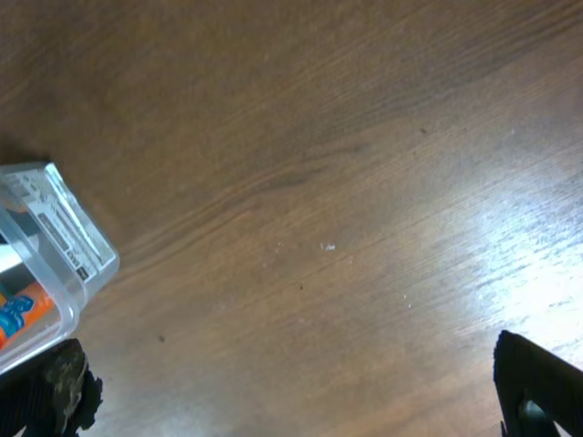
How far back from the lens is the surface at (64, 18)? Say it as you would aloud.
Twenty-nine centimetres
Where along the depth axis is the surface at (11, 389), counting from the camera? Say it as you would aloud.
Seven centimetres
Is the surface at (347, 223) at less than 24 centimetres from the camera? (Y/N)
N
Range to the surface at (98, 125)? Say it as you would aloud.
Thirty-one centimetres
From this vantage point, how far off is the surface at (237, 239)? Say it as you would aloud.
Thirty-three centimetres
Give me the depth of the surface at (226, 45). Say it as you would aloud.
Twenty-nine centimetres
